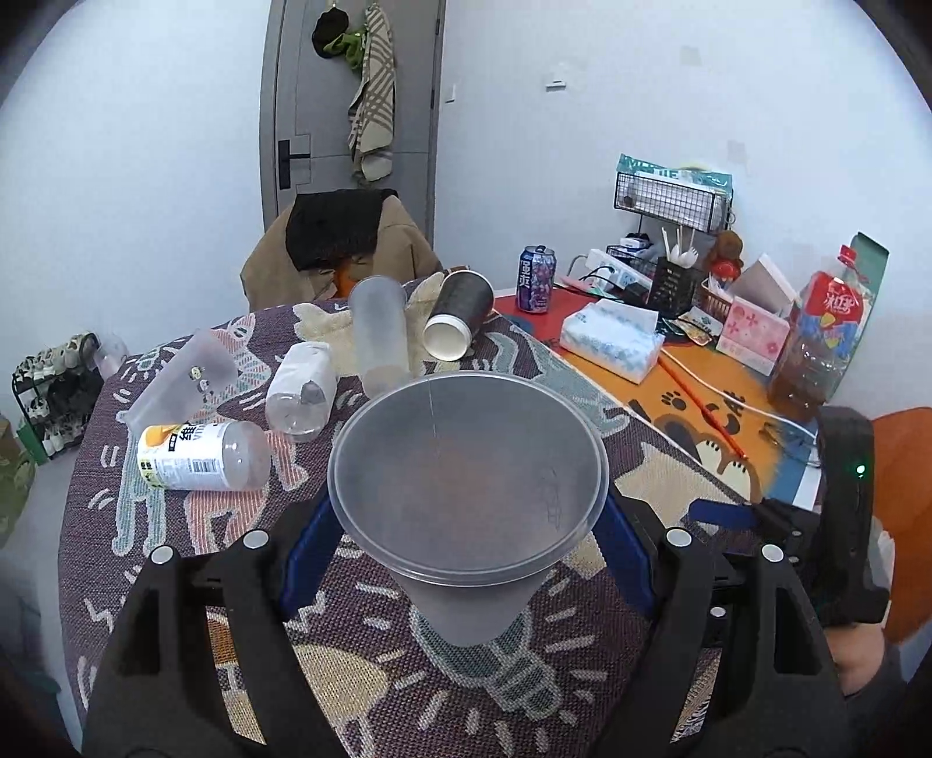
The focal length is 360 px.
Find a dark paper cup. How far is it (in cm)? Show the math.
Pixel: (464, 304)
Edge pixels: (435, 306), (480, 325)
Span in pixels = sqrt((480 - 435)^2 + (325 - 306)^2) = 49 px
Real span ≈ 6.7 cm
Distance from the camera = focal length * real span / span in pixels = 360 * 6.7 / 49 = 49.2 cm
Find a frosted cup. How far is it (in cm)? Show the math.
Pixel: (377, 301)
Edge pixels: (353, 339), (406, 333)
Span in pixels = sqrt((406 - 353)^2 + (339 - 333)^2) = 53 px
Real span ≈ 6.6 cm
Distance from the camera = focal length * real span / span in pixels = 360 * 6.6 / 53 = 44.8 cm
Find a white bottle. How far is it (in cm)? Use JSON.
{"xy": [225, 456], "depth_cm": 24.0}
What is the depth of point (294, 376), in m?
0.32
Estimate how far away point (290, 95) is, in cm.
109.6
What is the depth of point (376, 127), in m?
1.28
